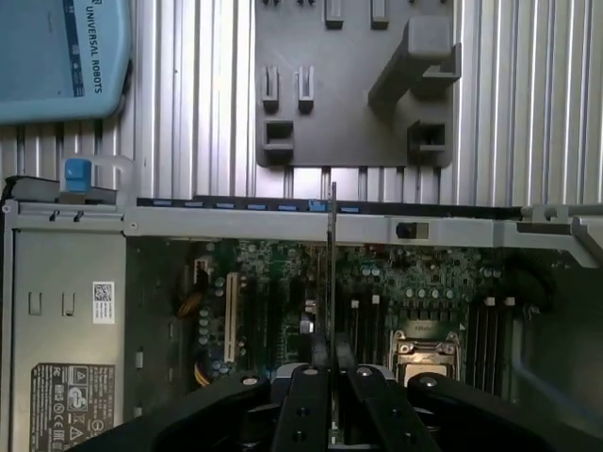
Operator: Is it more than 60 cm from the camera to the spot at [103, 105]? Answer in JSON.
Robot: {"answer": false}
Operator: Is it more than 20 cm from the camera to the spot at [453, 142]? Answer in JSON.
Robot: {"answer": true}
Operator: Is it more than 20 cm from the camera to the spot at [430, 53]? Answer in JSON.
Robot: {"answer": true}
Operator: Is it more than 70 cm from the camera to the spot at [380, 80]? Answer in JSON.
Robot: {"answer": false}
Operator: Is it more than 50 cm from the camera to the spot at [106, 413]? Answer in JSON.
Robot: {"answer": false}
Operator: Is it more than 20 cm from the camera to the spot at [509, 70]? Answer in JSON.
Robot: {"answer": true}
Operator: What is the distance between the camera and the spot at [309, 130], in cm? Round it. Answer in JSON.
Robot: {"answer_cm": 38}
